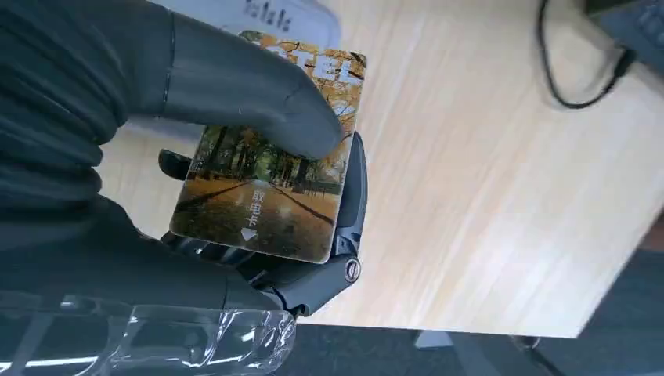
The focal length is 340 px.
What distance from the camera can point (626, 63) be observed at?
0.286 meters

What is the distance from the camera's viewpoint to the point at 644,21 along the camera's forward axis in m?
0.252

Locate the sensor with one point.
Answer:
(270,12)

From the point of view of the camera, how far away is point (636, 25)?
0.256 metres

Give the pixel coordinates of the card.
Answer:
(265, 188)

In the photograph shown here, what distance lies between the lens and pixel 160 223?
200 millimetres
